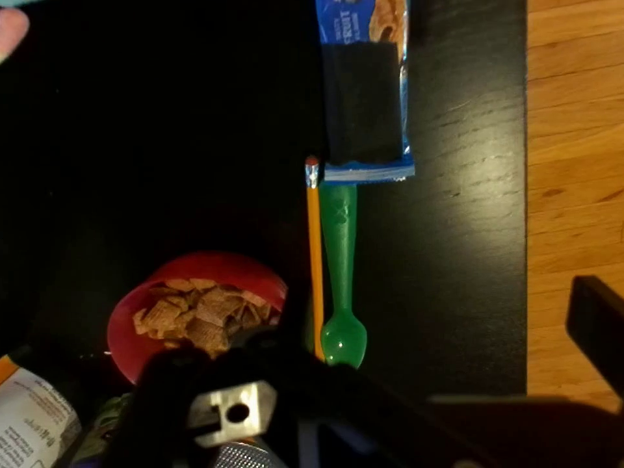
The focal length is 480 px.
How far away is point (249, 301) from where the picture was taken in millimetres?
313

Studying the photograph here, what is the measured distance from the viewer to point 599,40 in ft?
3.073

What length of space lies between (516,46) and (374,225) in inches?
5.18

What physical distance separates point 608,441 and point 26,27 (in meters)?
0.295

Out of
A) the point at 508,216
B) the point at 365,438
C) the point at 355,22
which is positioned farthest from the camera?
the point at 508,216

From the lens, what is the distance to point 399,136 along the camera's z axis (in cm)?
25.5

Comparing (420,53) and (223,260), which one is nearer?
(420,53)

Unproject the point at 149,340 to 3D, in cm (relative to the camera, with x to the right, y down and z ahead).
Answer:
(-10.8, 7.2, 33.0)

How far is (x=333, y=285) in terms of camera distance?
32.8 cm

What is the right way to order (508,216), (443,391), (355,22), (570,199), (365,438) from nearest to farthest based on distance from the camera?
(365,438), (355,22), (508,216), (443,391), (570,199)

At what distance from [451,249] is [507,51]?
0.419 ft

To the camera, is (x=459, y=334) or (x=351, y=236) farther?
(x=459, y=334)

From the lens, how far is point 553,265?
1.236 meters

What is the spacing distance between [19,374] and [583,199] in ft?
3.887

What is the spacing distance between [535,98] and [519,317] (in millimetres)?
825

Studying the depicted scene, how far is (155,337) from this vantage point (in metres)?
0.332

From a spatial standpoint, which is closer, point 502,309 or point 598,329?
point 598,329

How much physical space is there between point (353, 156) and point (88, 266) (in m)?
0.201

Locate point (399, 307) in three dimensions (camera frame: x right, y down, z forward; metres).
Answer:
(0.064, 0.054, 0.344)

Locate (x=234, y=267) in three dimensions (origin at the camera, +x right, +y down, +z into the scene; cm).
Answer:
(-4.7, 2.1, 30.2)

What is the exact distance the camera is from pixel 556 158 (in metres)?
1.076

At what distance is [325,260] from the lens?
0.325 metres

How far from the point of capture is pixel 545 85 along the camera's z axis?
3.250 feet
